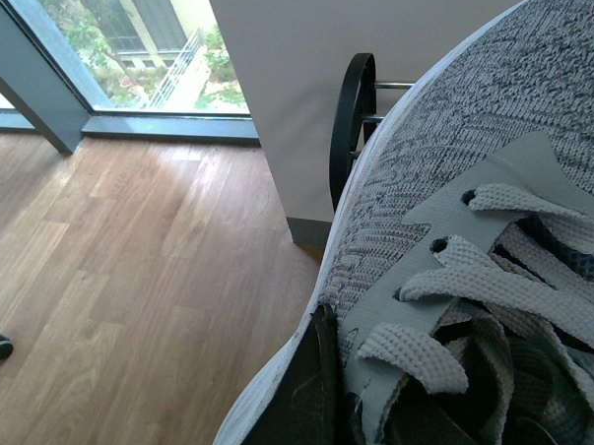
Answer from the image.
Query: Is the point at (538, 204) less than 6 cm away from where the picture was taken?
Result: no
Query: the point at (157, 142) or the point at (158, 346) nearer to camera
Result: the point at (158, 346)
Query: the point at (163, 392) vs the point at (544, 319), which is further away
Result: the point at (163, 392)
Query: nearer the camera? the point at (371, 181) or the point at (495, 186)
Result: the point at (495, 186)
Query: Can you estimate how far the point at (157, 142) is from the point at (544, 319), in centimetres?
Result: ~134.8 cm
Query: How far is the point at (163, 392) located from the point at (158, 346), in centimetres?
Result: ~10.4 cm
